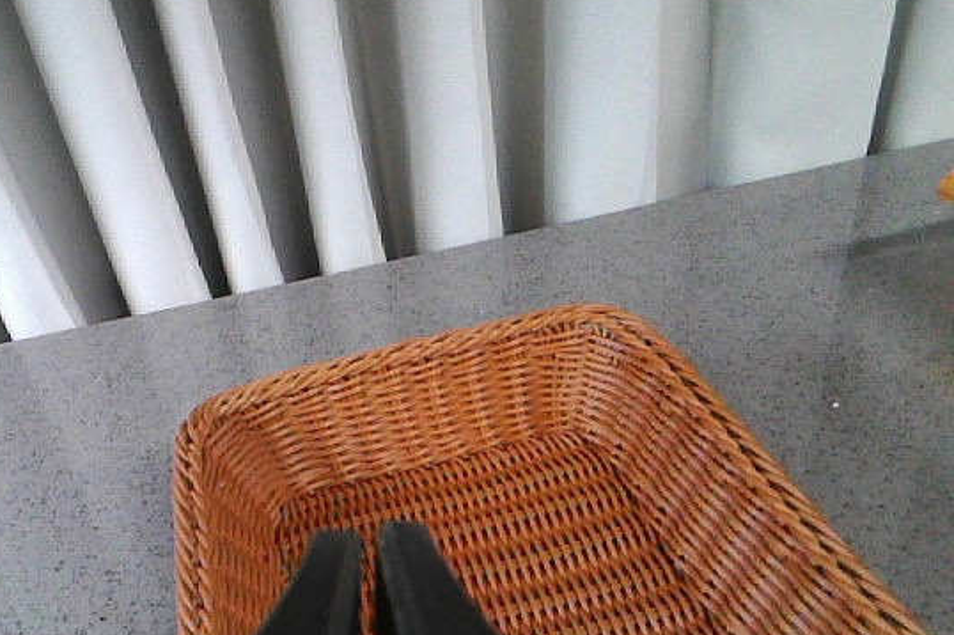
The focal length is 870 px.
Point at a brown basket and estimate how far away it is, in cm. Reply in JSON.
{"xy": [617, 522], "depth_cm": 41.6}
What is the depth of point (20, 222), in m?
0.588
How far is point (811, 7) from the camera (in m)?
0.611
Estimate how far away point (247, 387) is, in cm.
44.5
